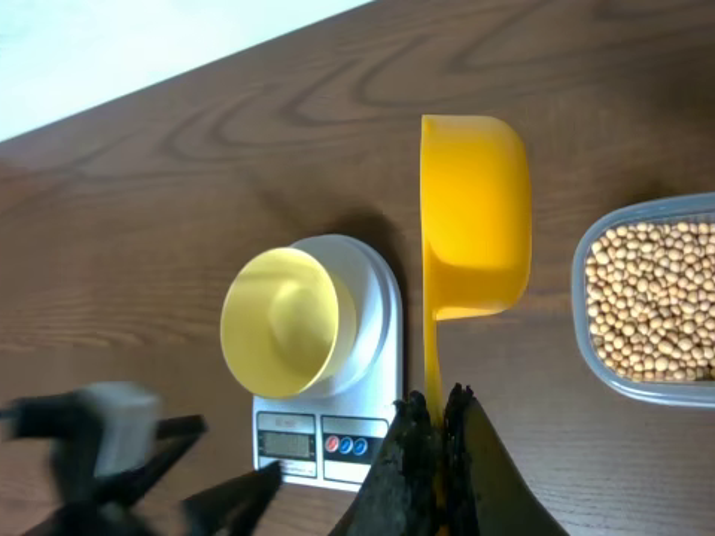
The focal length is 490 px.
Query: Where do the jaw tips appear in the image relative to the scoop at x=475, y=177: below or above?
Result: below
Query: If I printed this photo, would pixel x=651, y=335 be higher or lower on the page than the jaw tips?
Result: higher
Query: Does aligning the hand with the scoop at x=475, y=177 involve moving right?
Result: yes
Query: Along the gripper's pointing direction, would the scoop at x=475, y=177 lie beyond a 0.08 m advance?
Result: no
